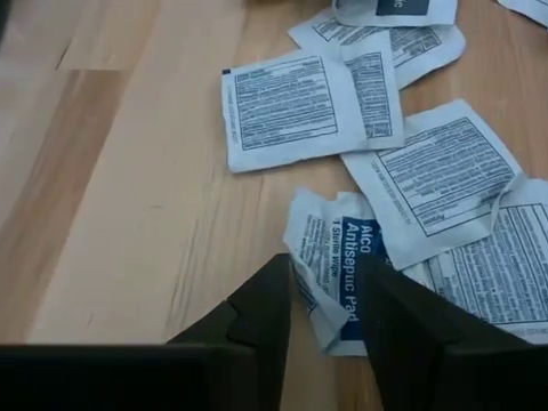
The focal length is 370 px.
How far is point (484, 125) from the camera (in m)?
0.127
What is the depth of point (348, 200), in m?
0.120
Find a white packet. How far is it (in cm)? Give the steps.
Pixel: (434, 183)
Opposite edges: (374, 211), (506, 148)
Size in pixels = √((506 − 374)² + (211 − 148)²) = 146 px
Physical size ≈ 4.9 cm
Distance from the camera = focal length × physical size / size in pixels = 370 × 4.9 / 146 = 12.4 cm
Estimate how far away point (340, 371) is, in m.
0.101
